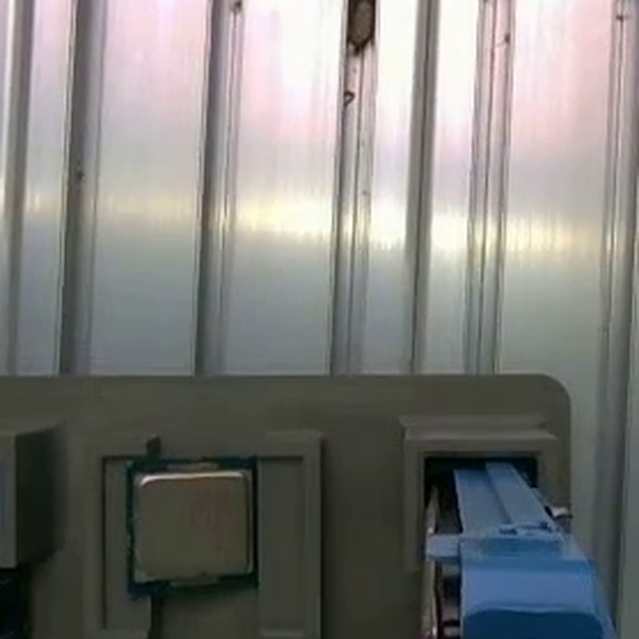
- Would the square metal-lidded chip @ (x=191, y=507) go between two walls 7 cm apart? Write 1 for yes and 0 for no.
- 1
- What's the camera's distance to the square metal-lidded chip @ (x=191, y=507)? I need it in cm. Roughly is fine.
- The square metal-lidded chip @ (x=191, y=507) sits about 25 cm away.
